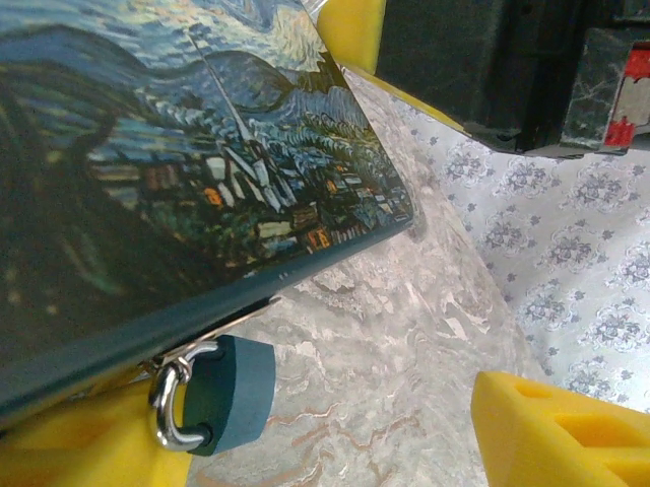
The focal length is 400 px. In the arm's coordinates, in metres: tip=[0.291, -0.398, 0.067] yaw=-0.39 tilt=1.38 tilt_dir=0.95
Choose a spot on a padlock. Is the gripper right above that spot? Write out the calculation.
Padlock: at (218, 396)
Going straight down, the gripper lands at: (203, 446)
Gap right in the image: about -0.023 m, after correcting for the viewing angle (in raw pixels, the point is right of the landing spot)
Gap up in the image: about -0.005 m, after correcting for the viewing angle (in raw pixels, the point is above the landing spot)
Image right, in the arm's axes = (cos(yaw), sin(yaw)) = (cos(-0.39), sin(-0.39)) = (0.925, -0.380)
Image up, in the arm's axes = (-sin(yaw), cos(yaw)) = (0.380, 0.925)
Move = gap right * image right + gap up * image up = -0.023 * (0.925, -0.380) + (-0.005) * (0.380, 0.925) = (-0.023, 0.004) m
Target = tip + move = (0.291, -0.398) + (-0.023, 0.004) = (0.268, -0.394) m
Distance to move = sqrt((-0.023)^2 + 0.004^2) = 0.023 m
Lined up (within 0.02 m)? 0.023 >= 0.02, so no
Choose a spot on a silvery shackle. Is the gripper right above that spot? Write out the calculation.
Silvery shackle: at (168, 406)
Going straight down, the gripper lands at: (203, 446)
Gap right in the image: about -0.035 m
Gap up in the image: about -0.012 m, after correcting for the viewing angle (in raw pixels, the point is above the landing spot)
Image right, in the arm's axes = (cos(yaw), sin(yaw)) = (cos(-0.39), sin(-0.39)) = (0.925, -0.380)
Image up, in the arm's axes = (-sin(yaw), cos(yaw)) = (0.380, 0.925)
Move = gap right * image right + gap up * image up = -0.035 * (0.925, -0.380) + (-0.012) * (0.380, 0.925) = (-0.037, 0.002) m
Target = tip + move = (0.291, -0.398) + (-0.037, 0.002) = (0.254, -0.396) m
Distance to move = sqrt((-0.037)^2 + 0.002^2) = 0.037 m
Lined up (within 0.02 m)? 0.037 >= 0.02, so no
